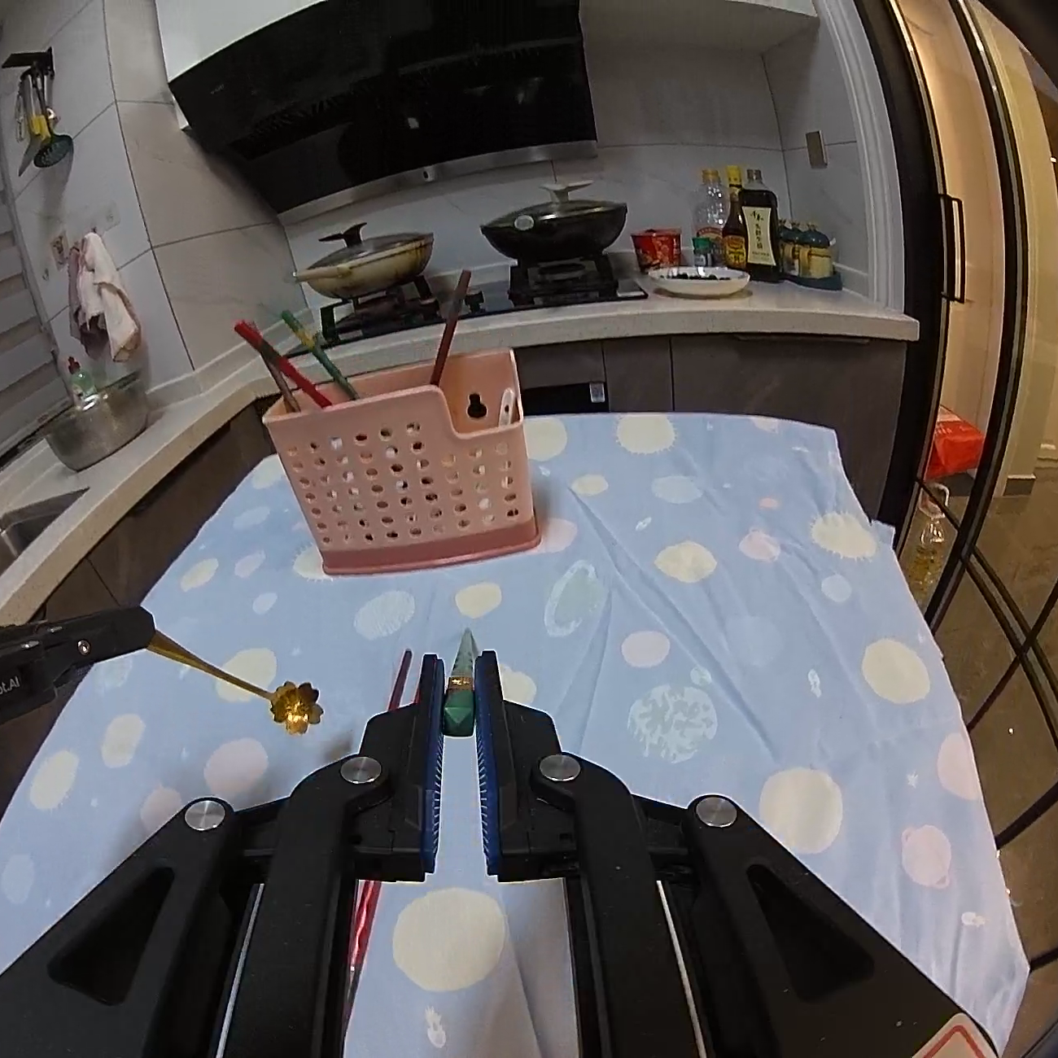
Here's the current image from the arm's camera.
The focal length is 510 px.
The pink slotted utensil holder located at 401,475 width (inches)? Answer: The pink slotted utensil holder located at 401,475 is roughly 7.0 inches across.
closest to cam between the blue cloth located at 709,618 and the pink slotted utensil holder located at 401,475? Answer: Weighing the blue cloth located at 709,618 against the pink slotted utensil holder located at 401,475 for camera distance, the nearer is the blue cloth.
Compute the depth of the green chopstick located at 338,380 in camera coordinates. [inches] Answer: The distance between the lens and the green chopstick located at 338,380 is 14.6 inches.
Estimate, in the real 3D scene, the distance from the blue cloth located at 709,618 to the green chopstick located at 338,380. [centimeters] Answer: The segment joining the blue cloth located at 709,618 and the green chopstick located at 338,380 has a length of 32.0 centimeters.
